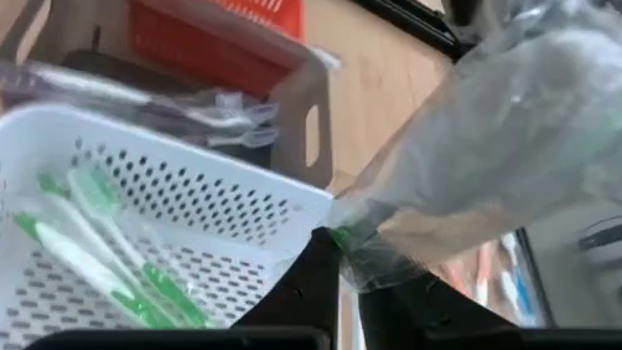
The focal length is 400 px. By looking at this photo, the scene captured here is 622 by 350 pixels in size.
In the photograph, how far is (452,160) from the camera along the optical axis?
3.09 inches

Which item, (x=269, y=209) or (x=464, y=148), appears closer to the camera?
(x=464, y=148)

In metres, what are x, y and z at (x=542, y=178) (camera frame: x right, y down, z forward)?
(0.042, 0.001, 0.073)

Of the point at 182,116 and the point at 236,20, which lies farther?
the point at 236,20

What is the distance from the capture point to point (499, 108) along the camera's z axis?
0.075 m

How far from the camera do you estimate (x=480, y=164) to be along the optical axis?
76 millimetres

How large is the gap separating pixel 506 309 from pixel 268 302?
43.1 cm

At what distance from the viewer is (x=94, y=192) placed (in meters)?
0.214

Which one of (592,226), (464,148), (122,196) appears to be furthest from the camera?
(592,226)

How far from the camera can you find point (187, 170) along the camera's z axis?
229 millimetres

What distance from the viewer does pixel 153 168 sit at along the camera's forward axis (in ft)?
0.739

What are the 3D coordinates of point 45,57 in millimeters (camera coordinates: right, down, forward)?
(-174, -76, 256)

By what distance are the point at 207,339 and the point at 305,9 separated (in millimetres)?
524

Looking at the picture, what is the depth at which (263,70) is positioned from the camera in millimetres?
343

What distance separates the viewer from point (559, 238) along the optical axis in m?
2.339

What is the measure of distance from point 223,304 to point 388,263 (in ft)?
0.704

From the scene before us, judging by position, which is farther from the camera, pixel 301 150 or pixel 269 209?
pixel 301 150

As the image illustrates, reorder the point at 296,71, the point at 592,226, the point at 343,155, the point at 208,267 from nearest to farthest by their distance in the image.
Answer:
the point at 208,267, the point at 296,71, the point at 343,155, the point at 592,226

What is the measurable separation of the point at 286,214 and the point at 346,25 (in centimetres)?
36.4

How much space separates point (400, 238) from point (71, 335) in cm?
6.4

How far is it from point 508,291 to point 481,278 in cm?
3.1

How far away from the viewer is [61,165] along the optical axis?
0.701ft

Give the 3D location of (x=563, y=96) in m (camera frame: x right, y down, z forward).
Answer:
(0.044, -0.014, 0.071)
